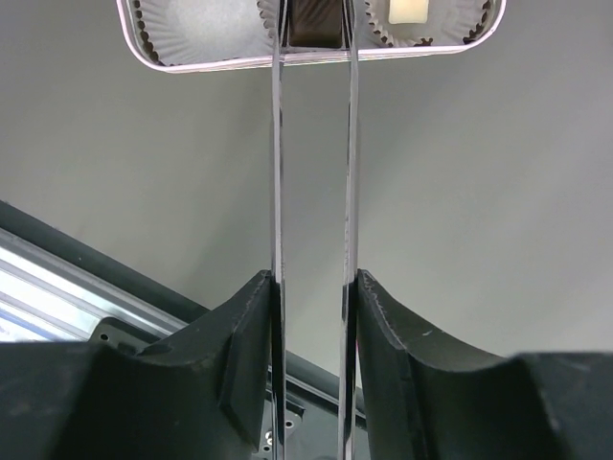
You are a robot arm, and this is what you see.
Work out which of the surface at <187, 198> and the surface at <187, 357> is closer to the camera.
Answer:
surface at <187, 357>
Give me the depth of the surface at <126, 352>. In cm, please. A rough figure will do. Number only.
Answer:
31
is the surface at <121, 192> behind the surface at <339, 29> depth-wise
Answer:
Yes
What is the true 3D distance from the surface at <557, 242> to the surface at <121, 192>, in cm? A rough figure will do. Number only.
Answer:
33
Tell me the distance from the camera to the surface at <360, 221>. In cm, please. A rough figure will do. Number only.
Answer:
28
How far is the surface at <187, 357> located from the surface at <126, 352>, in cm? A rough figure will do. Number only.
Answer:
29
